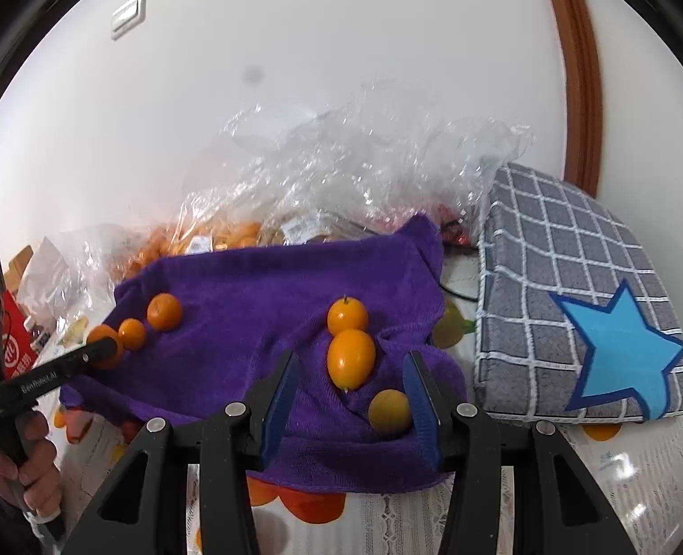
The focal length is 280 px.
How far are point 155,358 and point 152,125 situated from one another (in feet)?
1.36

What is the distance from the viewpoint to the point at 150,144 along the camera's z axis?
373 millimetres

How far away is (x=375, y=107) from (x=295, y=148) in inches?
6.66

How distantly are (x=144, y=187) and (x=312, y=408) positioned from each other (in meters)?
0.52

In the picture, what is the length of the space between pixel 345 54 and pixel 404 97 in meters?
0.20

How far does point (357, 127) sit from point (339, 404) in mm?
237

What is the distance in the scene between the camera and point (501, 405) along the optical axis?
12.9 cm

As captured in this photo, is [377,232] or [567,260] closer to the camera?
[567,260]

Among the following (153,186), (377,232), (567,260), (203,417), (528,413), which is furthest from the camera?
(153,186)

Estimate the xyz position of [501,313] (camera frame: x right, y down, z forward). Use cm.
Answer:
(12.4, 2.7, 18.7)

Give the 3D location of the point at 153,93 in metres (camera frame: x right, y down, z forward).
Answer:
(-0.338, -0.331, 0.320)

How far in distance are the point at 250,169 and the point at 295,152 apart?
7.3cm

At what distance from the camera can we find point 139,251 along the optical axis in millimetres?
363

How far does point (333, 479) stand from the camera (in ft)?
0.37

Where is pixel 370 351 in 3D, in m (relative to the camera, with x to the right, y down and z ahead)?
(0.018, 0.048, 0.173)

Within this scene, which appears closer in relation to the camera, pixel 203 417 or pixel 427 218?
pixel 203 417

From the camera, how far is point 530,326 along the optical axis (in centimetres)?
17.0

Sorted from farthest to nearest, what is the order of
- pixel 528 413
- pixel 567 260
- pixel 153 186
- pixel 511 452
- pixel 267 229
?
pixel 153 186, pixel 267 229, pixel 567 260, pixel 528 413, pixel 511 452

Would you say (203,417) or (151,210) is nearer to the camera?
(203,417)

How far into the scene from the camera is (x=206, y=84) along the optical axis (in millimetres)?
327

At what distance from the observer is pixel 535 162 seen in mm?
380

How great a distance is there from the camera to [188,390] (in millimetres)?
185

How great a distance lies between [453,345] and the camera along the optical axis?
0.655 ft
